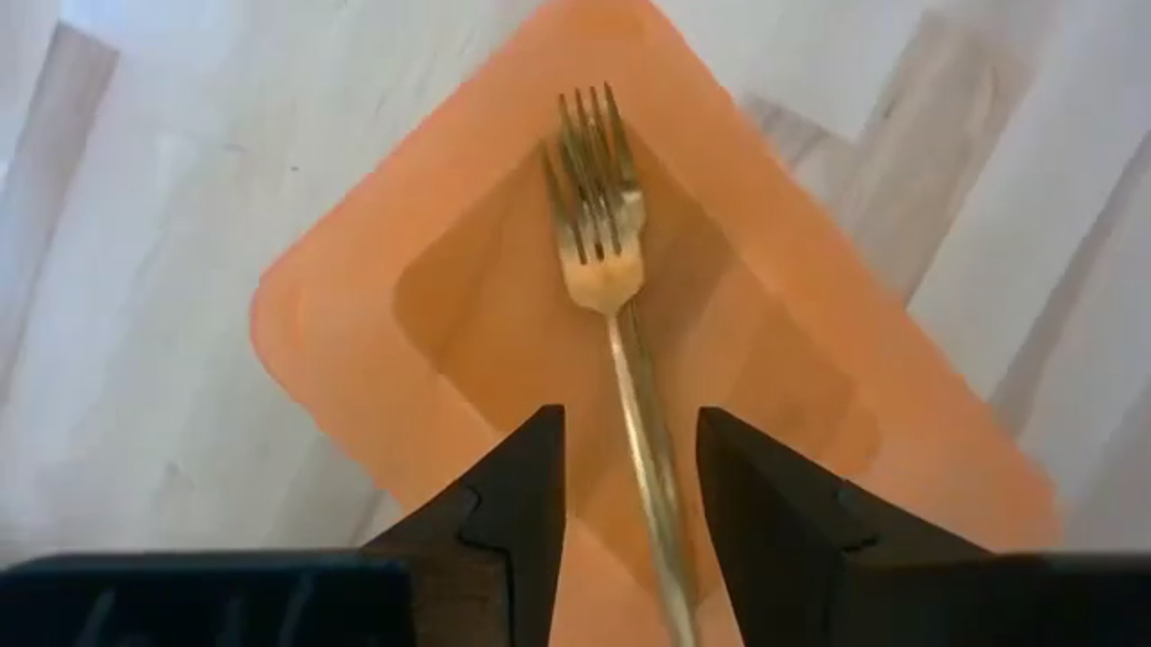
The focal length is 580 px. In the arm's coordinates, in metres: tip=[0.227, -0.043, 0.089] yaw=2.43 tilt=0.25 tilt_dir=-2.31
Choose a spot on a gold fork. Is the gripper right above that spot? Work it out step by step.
Gold fork: pixel (608, 295)
Spot straight below the gripper: (608, 355)
Error right in the picture ≈ 0.000 m
Error up in the picture ≈ 0.021 m
Picture right, in the arm's axes = (cos(yaw), sin(yaw)) = (cos(2.43), sin(2.43)) = (-0.757, 0.653)
Picture up, in the arm's axes = (-sin(yaw), cos(yaw)) = (-0.653, -0.757)
Move = error right × picture right + error up × picture up = 0.000 × (-0.757, 0.653) + 0.021 × (-0.653, -0.757) = (-0.014, -0.016) m
Target = tip + move = (0.227, -0.043) + (-0.014, -0.016) = (0.213, -0.059) m
Distance to move = √((-0.014)² + (-0.016)²) = 0.021 m
Lined up (within 0.02 m)? 0.021 ≥ 0.02, so no
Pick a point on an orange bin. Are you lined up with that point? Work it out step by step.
Orange bin: pixel (450, 308)
Spot straight below the gripper: (608, 355)
Error right in the picture ≈ -0.055 m
Error up in the picture ≈ 0.017 m
Picture right, in the arm's axes = (cos(yaw), sin(yaw)) = (cos(2.43), sin(2.43)) = (-0.757, 0.653)
Picture up, in the arm's axes = (-sin(yaw), cos(yaw)) = (-0.653, -0.757)
Move = error right × picture right + error up × picture up = -0.055 × (-0.757, 0.653) + 0.017 × (-0.653, -0.757) = (0.031, -0.049) m
Target = tip + move = (0.227, -0.043) + (0.031, -0.049) = (0.258, -0.092) m
Distance to move = √(0.031² + (-0.049)²) = 0.058 m
Lined up (within 0.02 m)? 0.058 ≥ 0.02, so no
